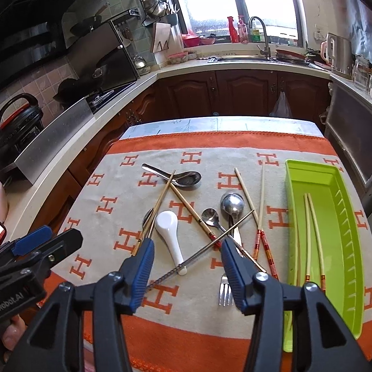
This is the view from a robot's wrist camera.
Operator: Now find how far the twisted metal chopstick at (203, 248) is from the orange-and-grey cloth at (244, 142).
Robot: around 28.2cm
Operator: Is the big steel spoon at (184, 177) in excess of 30cm from the lens? Reply YES or NO.
Robot: YES
Operator: Camera-to-white ceramic spoon at (169, 232) range?
Robot: around 26.5cm
